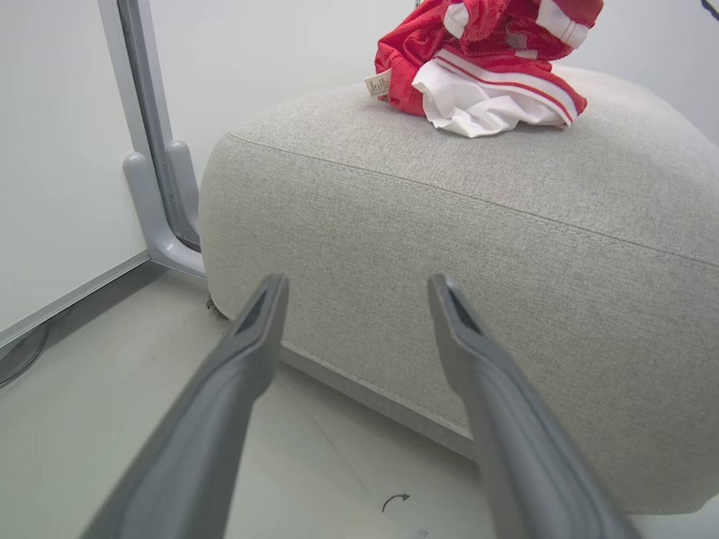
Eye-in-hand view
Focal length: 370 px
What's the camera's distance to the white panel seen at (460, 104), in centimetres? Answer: The white panel seen at (460, 104) sits about 31.7 centimetres away.
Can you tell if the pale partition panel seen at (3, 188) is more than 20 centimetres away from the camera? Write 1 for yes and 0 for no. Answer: 1
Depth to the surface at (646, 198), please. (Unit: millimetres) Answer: It's 240 millimetres away.
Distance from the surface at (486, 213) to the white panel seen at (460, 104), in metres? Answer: Estimated: 0.123 metres.
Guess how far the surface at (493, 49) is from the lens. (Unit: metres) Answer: Its depth is about 0.308 metres.
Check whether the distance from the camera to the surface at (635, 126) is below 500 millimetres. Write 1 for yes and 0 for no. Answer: 1
